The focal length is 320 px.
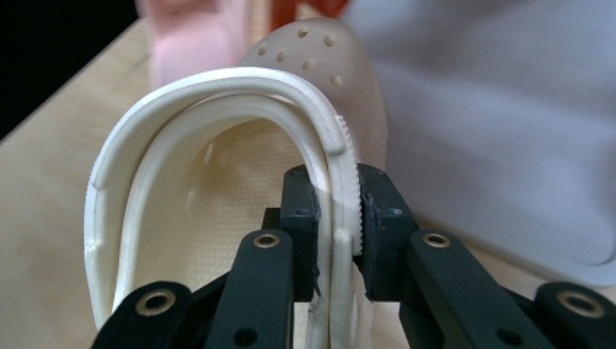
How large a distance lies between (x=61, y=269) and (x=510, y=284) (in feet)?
1.002

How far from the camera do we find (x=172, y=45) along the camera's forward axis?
29.9 cm

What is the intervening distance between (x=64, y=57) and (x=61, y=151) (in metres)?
0.166

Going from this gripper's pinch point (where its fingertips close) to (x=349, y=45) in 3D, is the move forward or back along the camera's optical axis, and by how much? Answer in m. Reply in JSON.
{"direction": "forward", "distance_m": 0.045}

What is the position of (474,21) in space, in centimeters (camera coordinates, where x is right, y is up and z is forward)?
(13.6, 12.4, 25.4)

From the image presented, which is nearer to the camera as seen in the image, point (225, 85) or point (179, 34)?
point (225, 85)

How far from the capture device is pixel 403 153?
211mm

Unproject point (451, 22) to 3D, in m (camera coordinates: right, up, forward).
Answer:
(0.119, 0.126, 0.260)

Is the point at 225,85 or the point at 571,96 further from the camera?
the point at 571,96

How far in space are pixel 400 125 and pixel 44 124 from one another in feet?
1.207

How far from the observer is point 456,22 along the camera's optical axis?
259 millimetres

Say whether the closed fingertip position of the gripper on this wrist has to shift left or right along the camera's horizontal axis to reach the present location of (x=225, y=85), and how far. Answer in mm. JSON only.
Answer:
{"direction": "left", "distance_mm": 32}

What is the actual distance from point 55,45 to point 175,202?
414mm

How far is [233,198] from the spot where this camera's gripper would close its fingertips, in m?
0.072

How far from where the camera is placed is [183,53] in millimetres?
289

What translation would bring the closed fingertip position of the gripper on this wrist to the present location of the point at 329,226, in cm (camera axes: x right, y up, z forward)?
(-0.3, -0.7, -2.7)

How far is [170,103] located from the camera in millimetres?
92

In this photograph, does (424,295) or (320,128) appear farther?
(320,128)

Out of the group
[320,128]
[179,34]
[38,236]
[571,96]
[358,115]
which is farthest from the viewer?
[179,34]

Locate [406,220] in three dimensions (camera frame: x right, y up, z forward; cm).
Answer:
(2.3, -1.1, 7.4)

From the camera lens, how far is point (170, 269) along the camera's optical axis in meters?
0.141

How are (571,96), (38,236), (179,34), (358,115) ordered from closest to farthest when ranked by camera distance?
(358,115) → (571,96) → (38,236) → (179,34)

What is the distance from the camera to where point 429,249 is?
0.220 ft

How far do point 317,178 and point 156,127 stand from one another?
0.172 feet

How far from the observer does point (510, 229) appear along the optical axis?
0.562ft

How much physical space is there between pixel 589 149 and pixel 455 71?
0.096 meters

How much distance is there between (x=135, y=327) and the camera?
0.168 feet
